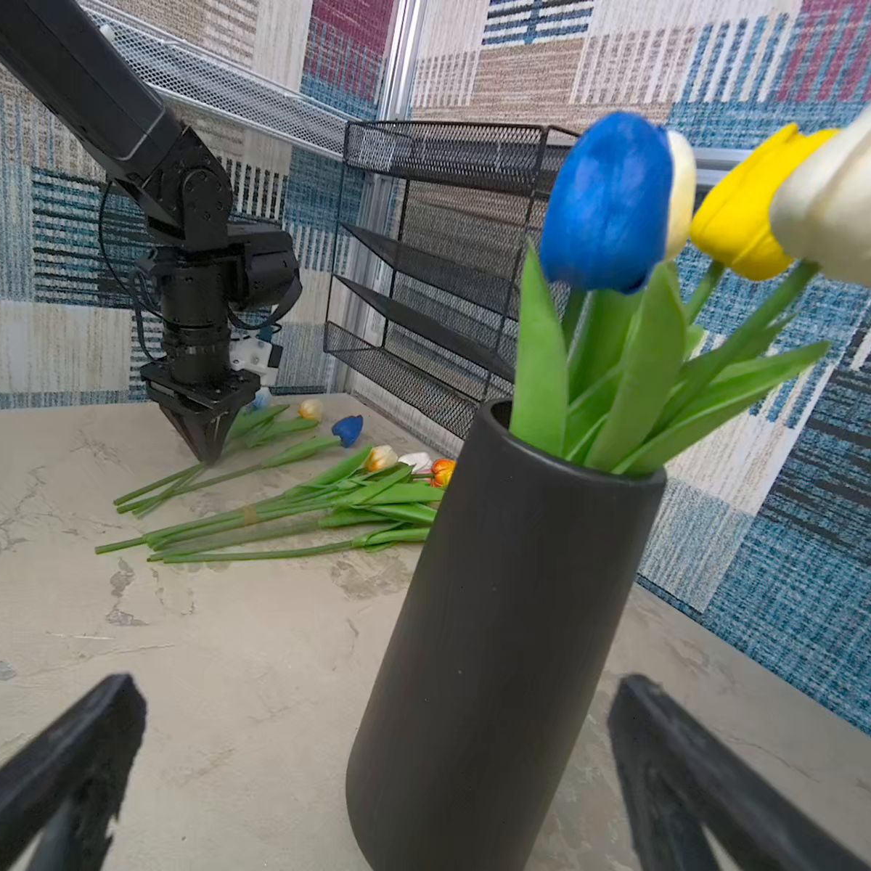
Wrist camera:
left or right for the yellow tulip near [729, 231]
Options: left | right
right
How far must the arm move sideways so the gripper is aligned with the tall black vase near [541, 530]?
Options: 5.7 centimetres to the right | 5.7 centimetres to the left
5.7 centimetres to the right
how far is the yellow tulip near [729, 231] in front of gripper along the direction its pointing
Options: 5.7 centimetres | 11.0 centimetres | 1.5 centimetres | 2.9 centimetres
11.0 centimetres
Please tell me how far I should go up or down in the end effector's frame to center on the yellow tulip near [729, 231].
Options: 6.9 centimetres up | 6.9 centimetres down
6.9 centimetres up
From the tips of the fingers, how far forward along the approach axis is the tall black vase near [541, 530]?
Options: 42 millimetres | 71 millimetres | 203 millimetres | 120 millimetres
71 millimetres
